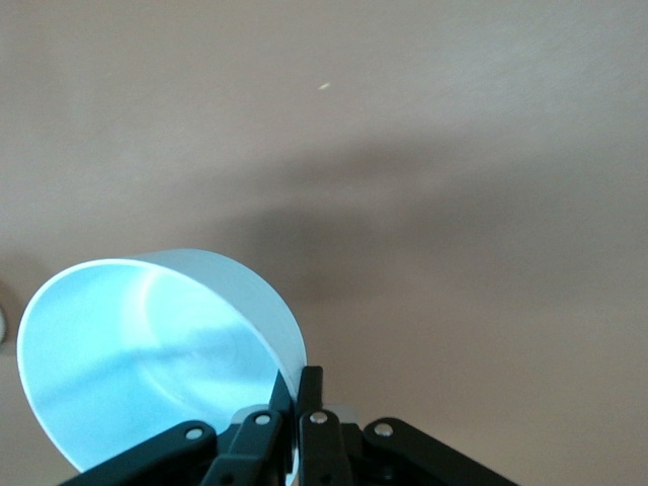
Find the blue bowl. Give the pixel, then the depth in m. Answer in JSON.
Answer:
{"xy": [142, 354], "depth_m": 0.199}

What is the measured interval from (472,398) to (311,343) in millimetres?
160

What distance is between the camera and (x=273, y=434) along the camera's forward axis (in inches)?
4.34

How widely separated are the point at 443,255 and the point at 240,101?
0.715ft

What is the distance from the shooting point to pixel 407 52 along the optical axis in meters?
0.29

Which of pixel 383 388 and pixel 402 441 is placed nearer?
pixel 402 441

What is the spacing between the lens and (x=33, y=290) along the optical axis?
0.48 m

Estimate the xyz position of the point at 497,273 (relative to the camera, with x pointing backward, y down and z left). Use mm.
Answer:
(-319, 24, -140)

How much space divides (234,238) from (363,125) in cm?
16.3

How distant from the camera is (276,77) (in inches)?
12.74

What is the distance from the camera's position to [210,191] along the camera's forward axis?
0.37m

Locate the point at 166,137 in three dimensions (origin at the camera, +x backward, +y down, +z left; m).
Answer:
(-0.368, -0.101, 0.151)

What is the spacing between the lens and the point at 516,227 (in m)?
0.30

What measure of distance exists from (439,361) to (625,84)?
25.6cm

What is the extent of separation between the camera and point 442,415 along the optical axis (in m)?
0.38

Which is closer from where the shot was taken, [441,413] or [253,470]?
[253,470]

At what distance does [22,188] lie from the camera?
0.44m

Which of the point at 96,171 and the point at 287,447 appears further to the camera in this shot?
the point at 96,171
